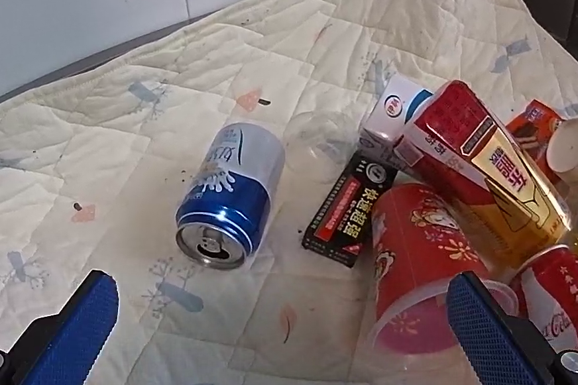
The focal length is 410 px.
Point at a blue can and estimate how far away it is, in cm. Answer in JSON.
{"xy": [230, 195], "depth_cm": 28.6}
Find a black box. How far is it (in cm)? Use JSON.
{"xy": [349, 216], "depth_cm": 31.4}
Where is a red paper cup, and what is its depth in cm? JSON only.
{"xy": [415, 275], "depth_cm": 20.8}
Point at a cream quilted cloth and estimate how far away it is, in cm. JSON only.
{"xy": [213, 382], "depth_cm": 23.5}
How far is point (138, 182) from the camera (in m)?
0.377
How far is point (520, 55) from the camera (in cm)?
47.8
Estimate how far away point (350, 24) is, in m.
0.463
